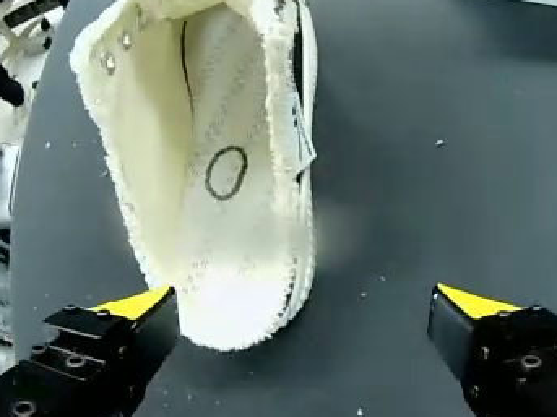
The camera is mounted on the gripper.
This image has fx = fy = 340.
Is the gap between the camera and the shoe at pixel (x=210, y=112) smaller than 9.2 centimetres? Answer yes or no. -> No.
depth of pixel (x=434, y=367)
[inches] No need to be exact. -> That's 6 inches.
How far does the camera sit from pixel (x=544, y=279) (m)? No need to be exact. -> It's roughly 0.17 metres from the lens.
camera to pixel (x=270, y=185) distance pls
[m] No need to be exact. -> 0.19 metres, roughly.
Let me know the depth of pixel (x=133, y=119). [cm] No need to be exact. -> The depth is 14 centimetres.
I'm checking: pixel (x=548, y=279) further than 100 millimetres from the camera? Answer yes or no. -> Yes.
